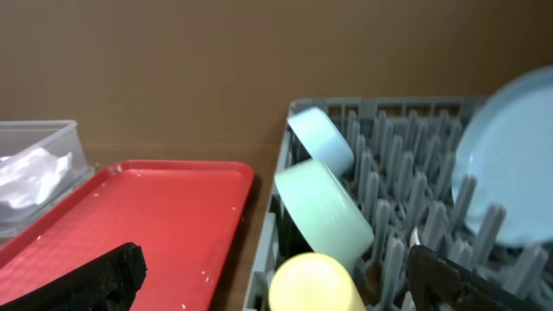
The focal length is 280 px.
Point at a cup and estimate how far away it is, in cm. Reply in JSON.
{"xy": [315, 283], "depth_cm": 18.4}
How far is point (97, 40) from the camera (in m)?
0.568
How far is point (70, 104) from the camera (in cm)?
65.1
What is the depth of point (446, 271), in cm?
7.4
